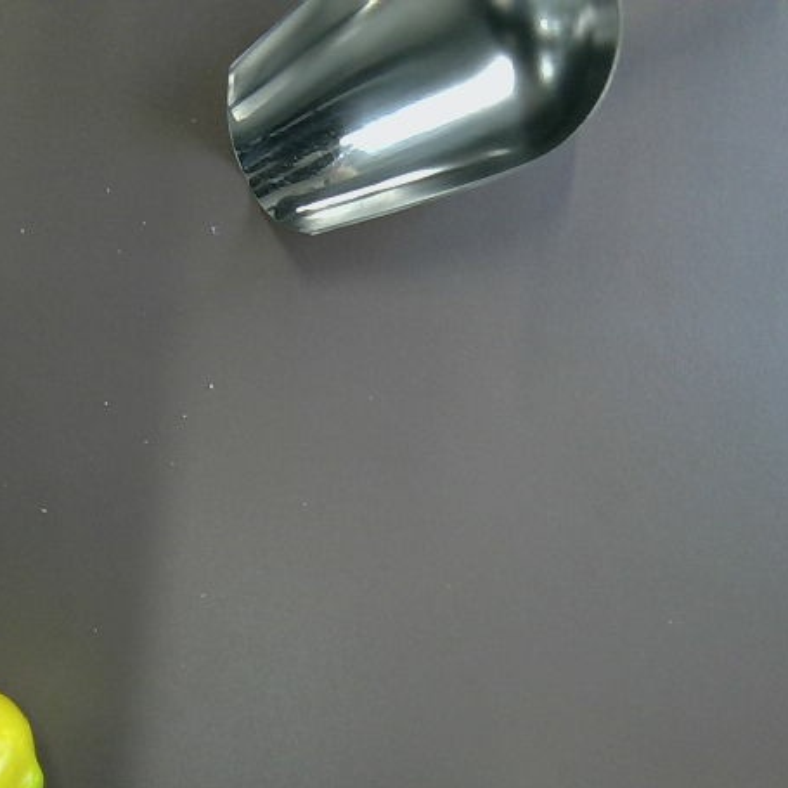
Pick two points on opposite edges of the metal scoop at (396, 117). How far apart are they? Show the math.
True span ≈ 13.4 cm
Edge pixels: (227, 117), (586, 117)
Apparent span = 586 - 227 = 359 px
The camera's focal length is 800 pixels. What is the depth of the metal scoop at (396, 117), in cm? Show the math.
Depth = focal length * true span / apparent span = 800 * 13.4 / 359 = 29.9 cm
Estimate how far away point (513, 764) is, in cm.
34.7
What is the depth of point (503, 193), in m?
0.327
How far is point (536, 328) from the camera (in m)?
0.332
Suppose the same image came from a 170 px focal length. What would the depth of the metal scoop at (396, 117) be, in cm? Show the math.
Depth = focal length * true span / apparent span = 170 * 13.4 / 359 = 6.3 cm
